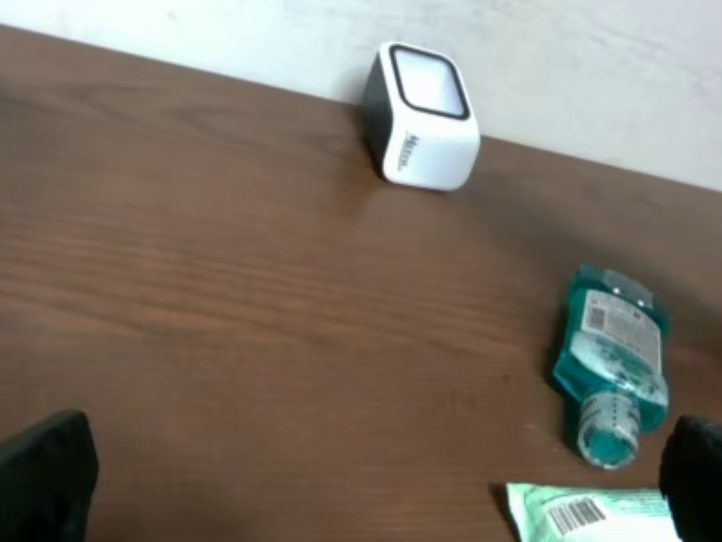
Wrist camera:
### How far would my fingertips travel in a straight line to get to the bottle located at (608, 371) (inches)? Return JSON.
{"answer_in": 11.6}

